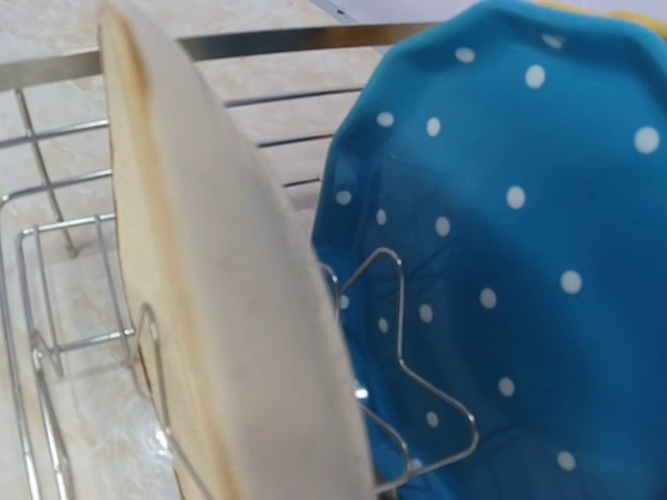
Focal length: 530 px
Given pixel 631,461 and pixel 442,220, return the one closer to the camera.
Pixel 631,461 is in front.
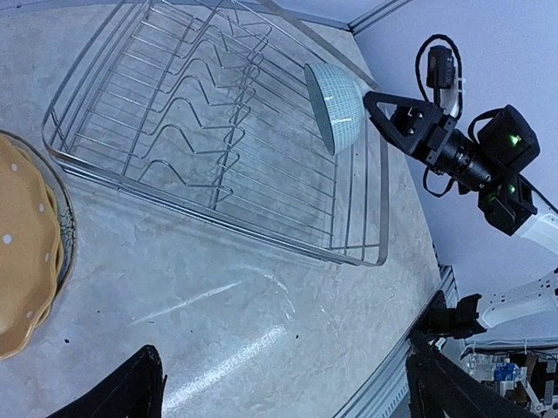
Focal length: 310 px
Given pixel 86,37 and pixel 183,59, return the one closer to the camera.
Pixel 86,37 is in front.
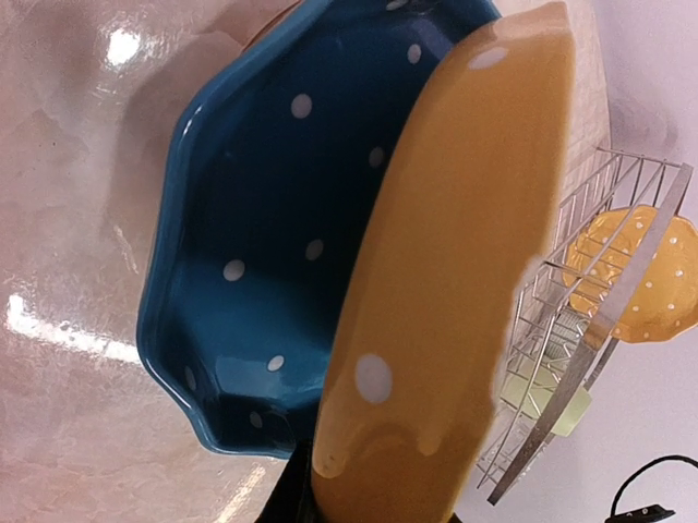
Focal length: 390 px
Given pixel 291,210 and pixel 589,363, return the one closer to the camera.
Pixel 291,210 is in front.
